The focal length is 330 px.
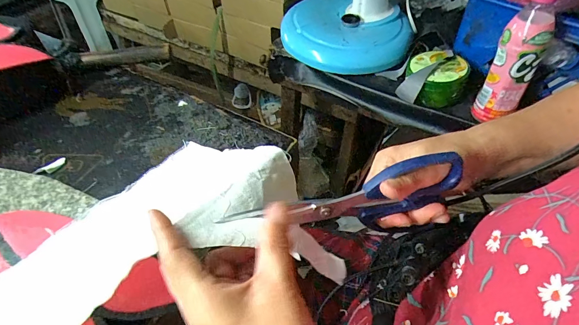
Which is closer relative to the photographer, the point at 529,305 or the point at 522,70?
the point at 529,305

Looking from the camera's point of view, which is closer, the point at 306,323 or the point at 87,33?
the point at 306,323

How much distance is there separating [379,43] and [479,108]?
238 millimetres

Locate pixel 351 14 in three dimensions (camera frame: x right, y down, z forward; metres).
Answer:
(0.135, -0.324, 0.713)

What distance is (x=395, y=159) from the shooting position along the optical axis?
0.28 meters

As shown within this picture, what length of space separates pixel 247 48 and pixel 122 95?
0.55 m

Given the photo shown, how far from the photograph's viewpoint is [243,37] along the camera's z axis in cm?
95.3

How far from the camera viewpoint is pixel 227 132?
430 mm

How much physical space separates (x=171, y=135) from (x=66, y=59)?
259 mm

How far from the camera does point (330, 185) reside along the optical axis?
1.25 meters

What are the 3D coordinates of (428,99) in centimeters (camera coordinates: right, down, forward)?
(24.1, -11.0, 56.8)

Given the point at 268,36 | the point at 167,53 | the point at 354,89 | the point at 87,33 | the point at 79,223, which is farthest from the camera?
the point at 87,33

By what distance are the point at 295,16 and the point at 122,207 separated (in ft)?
1.89

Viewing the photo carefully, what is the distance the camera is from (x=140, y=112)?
0.47m

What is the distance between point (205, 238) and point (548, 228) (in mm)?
217

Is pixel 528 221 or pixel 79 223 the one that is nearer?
pixel 528 221

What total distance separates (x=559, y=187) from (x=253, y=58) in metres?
0.91

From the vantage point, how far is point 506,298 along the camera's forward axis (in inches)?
7.47

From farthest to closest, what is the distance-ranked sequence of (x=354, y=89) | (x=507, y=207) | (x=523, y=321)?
1. (x=354, y=89)
2. (x=507, y=207)
3. (x=523, y=321)

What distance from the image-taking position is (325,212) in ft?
0.83

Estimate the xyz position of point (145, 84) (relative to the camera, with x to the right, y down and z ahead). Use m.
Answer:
(-0.226, -0.123, 0.514)

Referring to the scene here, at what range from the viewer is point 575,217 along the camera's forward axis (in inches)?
7.30

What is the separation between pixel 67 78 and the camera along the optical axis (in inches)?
19.68
